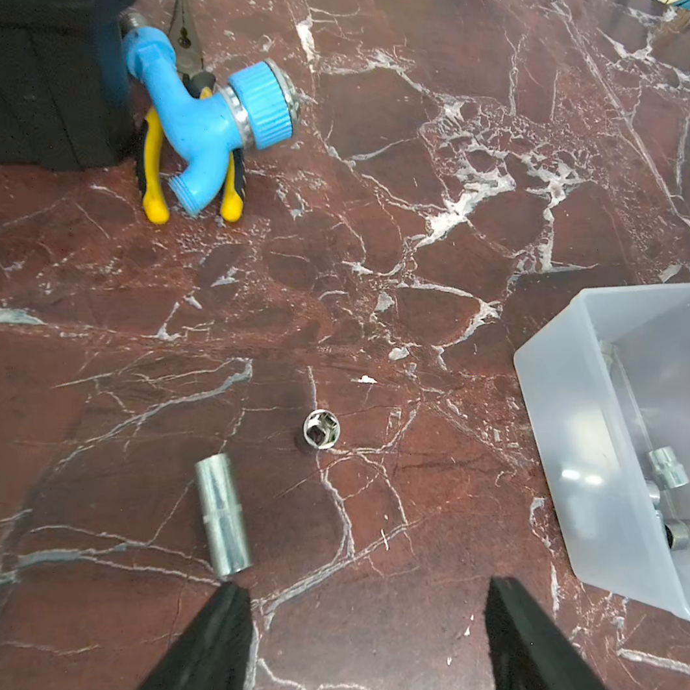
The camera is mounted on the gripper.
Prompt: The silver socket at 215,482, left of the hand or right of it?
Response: left

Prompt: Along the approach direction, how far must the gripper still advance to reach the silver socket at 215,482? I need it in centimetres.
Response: 8.6 cm

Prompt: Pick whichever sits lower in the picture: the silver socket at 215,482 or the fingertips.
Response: the fingertips

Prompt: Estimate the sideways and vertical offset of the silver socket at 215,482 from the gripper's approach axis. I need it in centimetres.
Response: left by 6.7 cm / down by 4.9 cm

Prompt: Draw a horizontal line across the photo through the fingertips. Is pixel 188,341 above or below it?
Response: above

